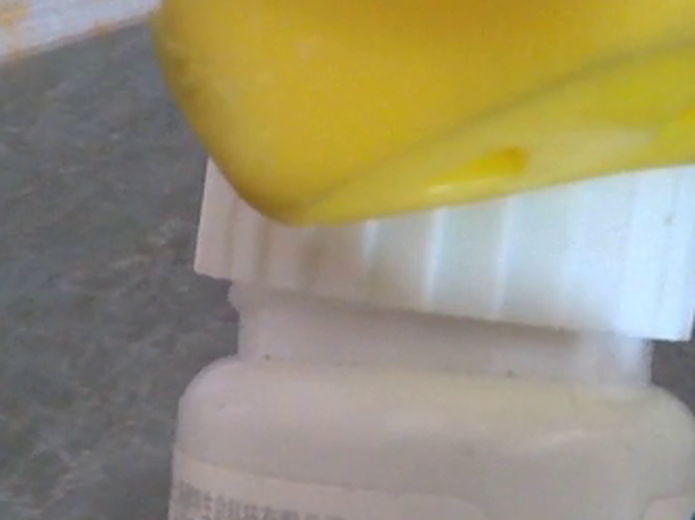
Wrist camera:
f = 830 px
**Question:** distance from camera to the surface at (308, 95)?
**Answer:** 4.8 centimetres

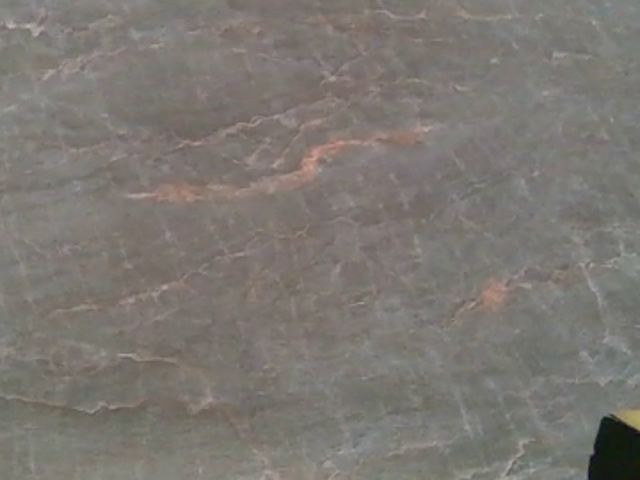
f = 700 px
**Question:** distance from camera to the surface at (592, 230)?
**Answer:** 40.9 centimetres

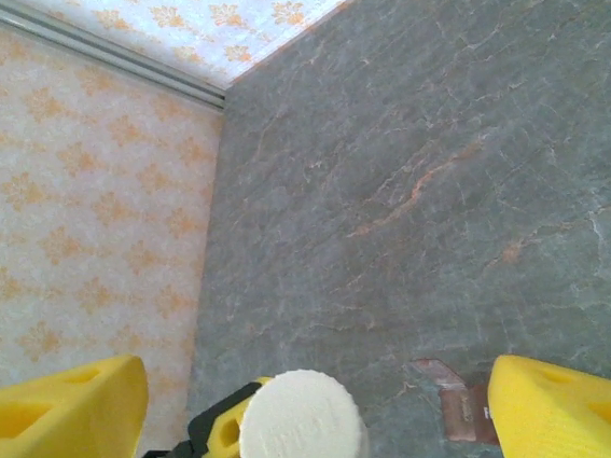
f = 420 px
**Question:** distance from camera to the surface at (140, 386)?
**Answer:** 9.3 centimetres

